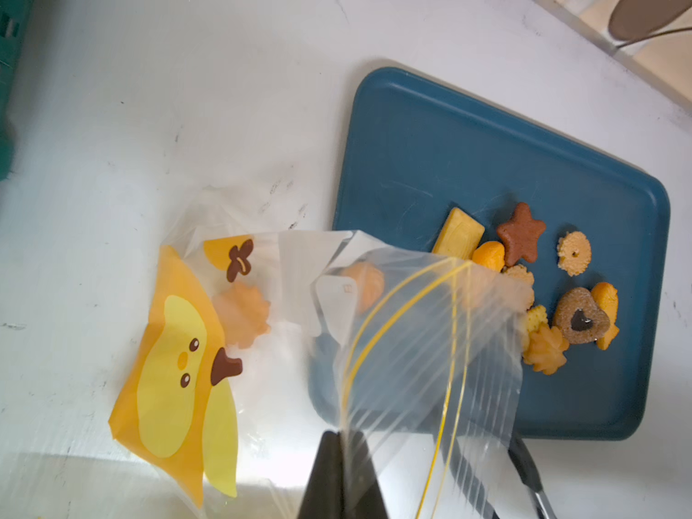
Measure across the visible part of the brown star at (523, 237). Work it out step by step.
Physical size ≈ 4.7 cm
Endpoints: (515, 207), (530, 262)
Size in pixels = sqrt((530 - 515)^2 + (262 - 207)^2) = 57 px
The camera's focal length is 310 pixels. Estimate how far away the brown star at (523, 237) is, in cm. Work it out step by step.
Depth = focal length * physical size / size in pixels = 310 * 4.7 / 57 = 25.6 cm
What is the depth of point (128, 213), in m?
0.20
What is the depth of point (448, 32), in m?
0.27
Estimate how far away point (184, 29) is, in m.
0.21
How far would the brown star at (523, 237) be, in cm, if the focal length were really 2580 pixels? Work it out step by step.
Depth = focal length * physical size / size in pixels = 2580 * 4.7 / 57 = 212.7 cm
